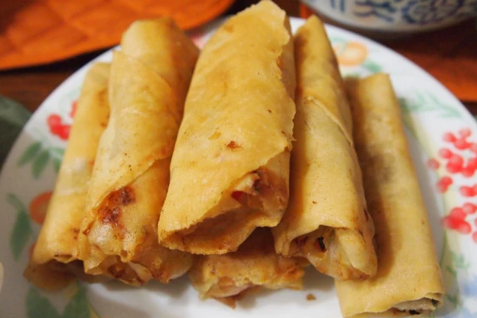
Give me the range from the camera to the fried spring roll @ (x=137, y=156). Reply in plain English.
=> The distance between the lens and the fried spring roll @ (x=137, y=156) is 240mm.
